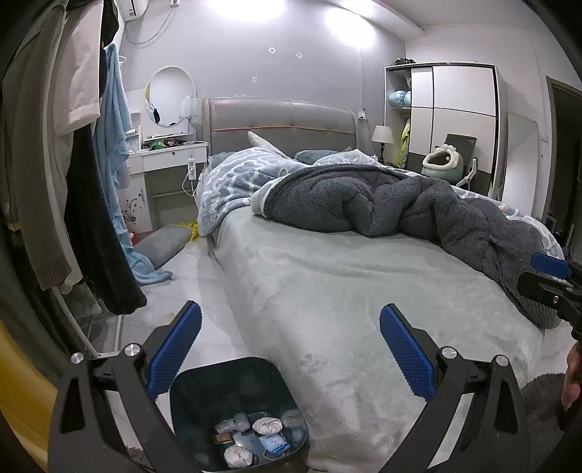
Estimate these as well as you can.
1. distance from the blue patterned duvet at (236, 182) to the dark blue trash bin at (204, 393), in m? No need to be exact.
0.7m
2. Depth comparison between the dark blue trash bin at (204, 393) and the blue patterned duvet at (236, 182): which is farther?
the blue patterned duvet
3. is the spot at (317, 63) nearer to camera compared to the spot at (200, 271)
no
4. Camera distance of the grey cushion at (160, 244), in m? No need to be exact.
1.3m
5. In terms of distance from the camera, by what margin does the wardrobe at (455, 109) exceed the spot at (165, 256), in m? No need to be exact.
0.3m
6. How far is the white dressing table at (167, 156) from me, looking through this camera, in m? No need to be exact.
1.3m
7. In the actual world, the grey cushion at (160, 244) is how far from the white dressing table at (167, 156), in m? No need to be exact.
0.6m
